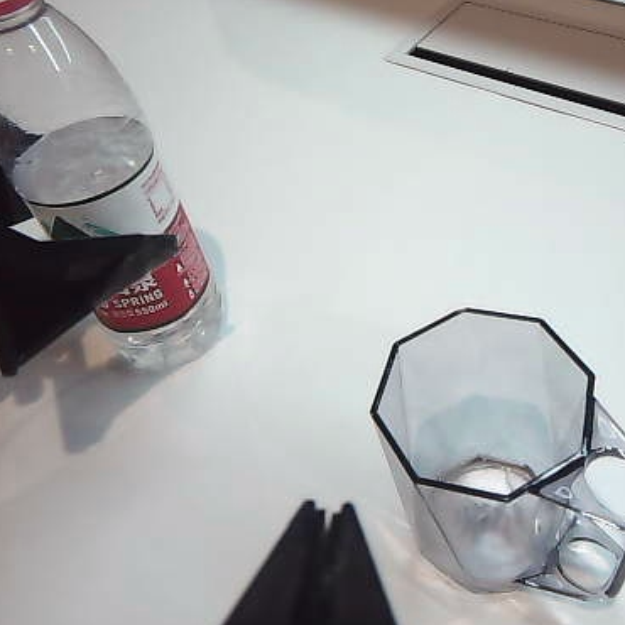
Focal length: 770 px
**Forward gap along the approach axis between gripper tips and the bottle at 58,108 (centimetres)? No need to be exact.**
Approx. 24 centimetres.

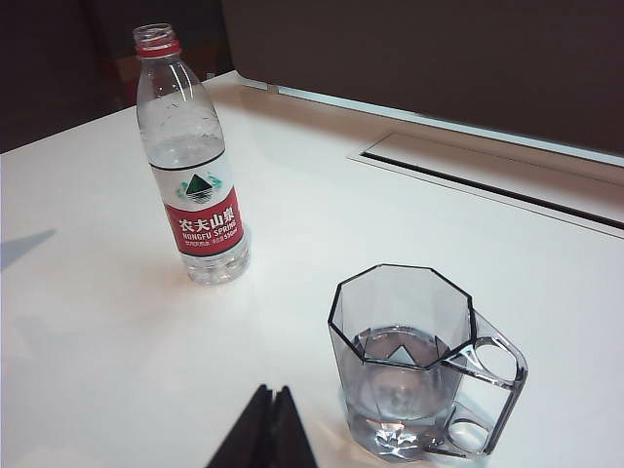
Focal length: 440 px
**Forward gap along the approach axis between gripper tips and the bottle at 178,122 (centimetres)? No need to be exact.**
Approx. 27 centimetres.

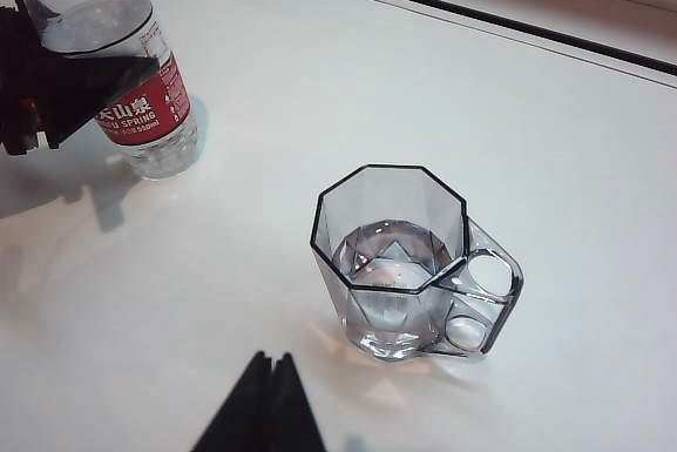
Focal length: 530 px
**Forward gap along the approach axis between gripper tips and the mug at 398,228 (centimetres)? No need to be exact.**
Approx. 20 centimetres.

